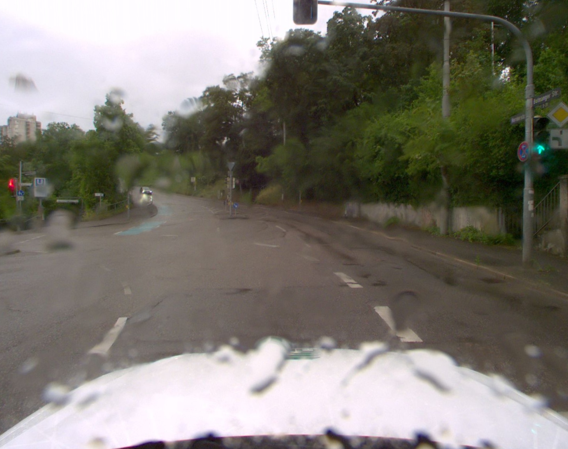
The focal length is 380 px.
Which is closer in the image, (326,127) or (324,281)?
(324,281)

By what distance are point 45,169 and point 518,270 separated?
283ft

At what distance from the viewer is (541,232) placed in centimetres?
1030

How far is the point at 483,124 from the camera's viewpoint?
1170cm

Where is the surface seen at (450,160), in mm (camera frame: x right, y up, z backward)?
(6160, 2342, -13896)

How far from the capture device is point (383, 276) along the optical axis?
813 cm

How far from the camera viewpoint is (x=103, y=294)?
672 centimetres

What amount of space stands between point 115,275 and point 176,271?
4.42 feet

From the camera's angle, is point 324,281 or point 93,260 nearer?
point 324,281

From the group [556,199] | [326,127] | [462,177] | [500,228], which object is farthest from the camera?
[326,127]

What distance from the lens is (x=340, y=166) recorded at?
25480 mm

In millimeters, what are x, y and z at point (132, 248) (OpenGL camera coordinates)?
(-5388, -811, -13494)

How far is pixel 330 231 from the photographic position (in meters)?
18.3

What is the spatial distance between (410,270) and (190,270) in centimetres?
510

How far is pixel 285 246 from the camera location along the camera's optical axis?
42.7 feet

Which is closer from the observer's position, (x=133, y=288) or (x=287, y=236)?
(x=133, y=288)

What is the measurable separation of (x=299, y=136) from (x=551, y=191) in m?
25.3

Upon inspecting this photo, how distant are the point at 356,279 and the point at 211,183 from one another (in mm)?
63137

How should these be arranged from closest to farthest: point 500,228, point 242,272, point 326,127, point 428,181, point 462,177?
point 242,272
point 500,228
point 462,177
point 428,181
point 326,127

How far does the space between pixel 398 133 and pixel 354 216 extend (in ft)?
30.7

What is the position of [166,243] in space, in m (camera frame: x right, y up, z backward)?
(-4.54, -0.72, -14.56)

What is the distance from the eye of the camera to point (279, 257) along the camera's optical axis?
10.5 m

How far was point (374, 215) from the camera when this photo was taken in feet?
78.2
